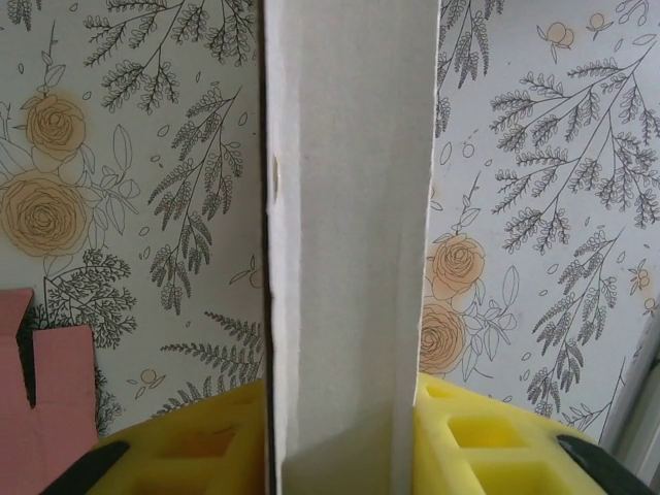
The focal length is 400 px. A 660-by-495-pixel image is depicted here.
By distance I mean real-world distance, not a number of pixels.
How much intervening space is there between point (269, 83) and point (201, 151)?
0.138 m

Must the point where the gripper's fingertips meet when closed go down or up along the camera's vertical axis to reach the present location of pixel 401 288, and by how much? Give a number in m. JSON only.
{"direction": "up", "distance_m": 0.027}

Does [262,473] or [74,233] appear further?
[74,233]

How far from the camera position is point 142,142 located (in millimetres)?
185

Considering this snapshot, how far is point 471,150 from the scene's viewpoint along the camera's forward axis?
0.639 feet

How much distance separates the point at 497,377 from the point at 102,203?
21.5cm

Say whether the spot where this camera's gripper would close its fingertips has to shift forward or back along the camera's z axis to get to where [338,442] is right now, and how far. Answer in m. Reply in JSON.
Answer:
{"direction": "back", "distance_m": 0.024}

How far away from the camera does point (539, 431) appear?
64mm

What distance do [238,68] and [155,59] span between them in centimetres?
3.8

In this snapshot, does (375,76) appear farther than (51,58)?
No

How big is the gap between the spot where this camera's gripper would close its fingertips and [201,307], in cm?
12.2

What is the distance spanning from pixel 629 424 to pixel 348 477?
22.5cm

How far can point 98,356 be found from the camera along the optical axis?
195 millimetres

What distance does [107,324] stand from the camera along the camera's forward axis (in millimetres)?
194

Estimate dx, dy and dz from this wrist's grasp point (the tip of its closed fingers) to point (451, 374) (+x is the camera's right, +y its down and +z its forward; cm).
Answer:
(5.9, 3.1, 11.4)

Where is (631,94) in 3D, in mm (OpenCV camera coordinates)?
(147, -76, 196)

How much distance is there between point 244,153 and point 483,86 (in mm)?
118

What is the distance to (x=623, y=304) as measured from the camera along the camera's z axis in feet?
0.687

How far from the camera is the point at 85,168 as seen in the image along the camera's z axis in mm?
185

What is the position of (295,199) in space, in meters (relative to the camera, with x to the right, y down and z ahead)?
(-0.006, -0.008, 0.064)

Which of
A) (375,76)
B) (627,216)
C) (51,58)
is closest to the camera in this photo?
(375,76)

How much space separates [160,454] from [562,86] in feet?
0.725

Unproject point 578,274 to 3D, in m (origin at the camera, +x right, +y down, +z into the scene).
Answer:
(0.126, 0.014, 0.206)

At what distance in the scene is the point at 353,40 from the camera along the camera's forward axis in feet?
0.206

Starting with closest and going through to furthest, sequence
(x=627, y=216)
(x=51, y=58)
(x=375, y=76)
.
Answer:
1. (x=375, y=76)
2. (x=51, y=58)
3. (x=627, y=216)

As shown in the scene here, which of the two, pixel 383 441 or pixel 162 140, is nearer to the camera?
pixel 383 441

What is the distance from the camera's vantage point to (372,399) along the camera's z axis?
7.0cm
